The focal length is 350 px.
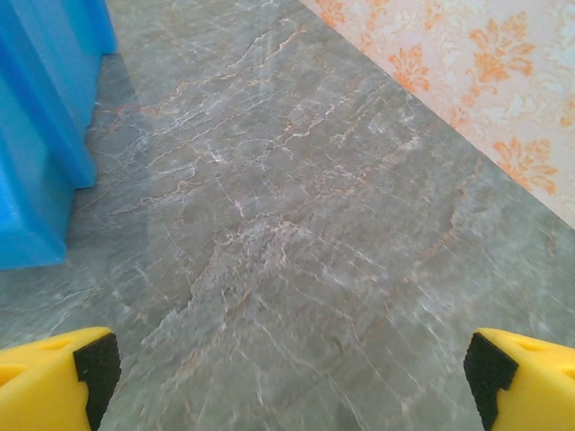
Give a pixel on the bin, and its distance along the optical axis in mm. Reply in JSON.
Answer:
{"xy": [36, 135], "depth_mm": 152}

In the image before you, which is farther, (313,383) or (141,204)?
(141,204)

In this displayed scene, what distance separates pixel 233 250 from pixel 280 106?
0.124 metres

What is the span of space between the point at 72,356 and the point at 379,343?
0.131 m

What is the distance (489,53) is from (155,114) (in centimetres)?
25.8

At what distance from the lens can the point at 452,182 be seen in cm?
23.0

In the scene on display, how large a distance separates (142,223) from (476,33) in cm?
28.5

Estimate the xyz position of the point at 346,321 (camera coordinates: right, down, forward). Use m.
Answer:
(0.027, 0.053, 0.171)

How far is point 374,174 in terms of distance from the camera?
0.228m

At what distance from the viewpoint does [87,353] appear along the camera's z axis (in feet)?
0.263

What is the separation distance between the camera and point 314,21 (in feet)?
1.103

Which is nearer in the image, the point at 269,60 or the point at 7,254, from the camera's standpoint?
the point at 7,254

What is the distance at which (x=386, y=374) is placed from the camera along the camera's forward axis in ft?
0.521

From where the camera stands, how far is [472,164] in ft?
0.792

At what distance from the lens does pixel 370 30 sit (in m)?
0.373

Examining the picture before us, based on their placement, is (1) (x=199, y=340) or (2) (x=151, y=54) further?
(2) (x=151, y=54)

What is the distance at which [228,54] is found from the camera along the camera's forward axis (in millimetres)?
292

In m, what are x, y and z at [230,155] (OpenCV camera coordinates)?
(-0.039, -0.037, 0.227)
